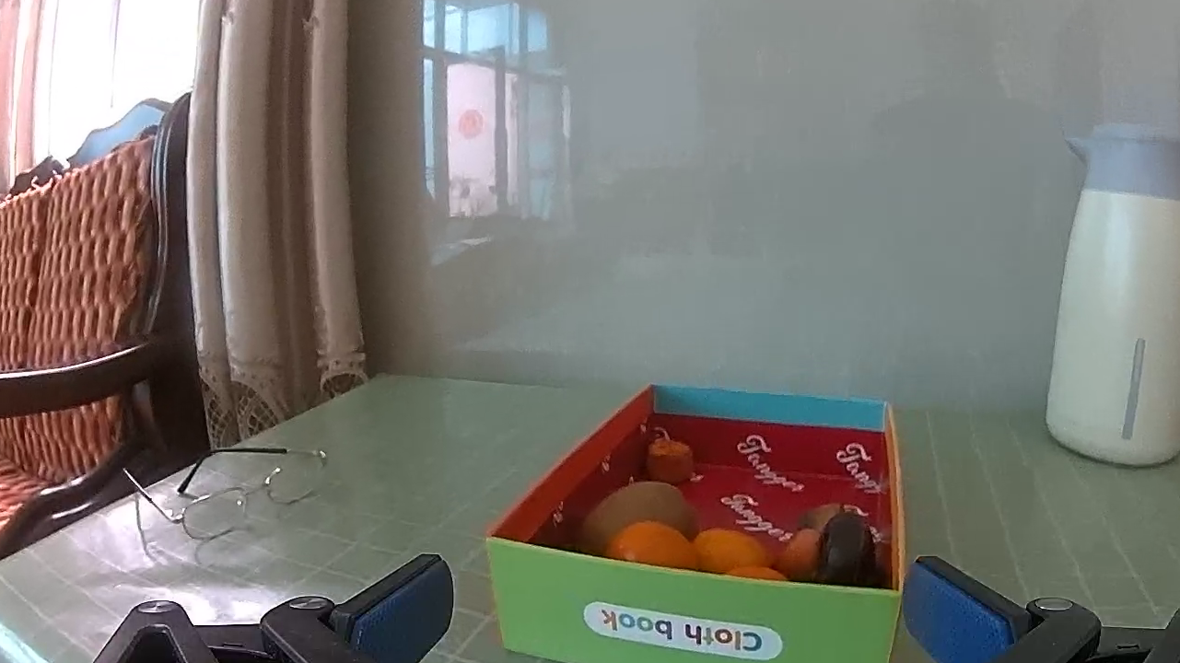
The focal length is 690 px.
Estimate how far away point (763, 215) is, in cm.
61.5
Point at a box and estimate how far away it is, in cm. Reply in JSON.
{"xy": [695, 638], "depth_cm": 24.9}
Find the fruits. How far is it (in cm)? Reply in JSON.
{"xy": [681, 543], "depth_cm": 29.5}
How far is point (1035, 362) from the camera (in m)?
0.57
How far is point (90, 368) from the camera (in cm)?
55.0
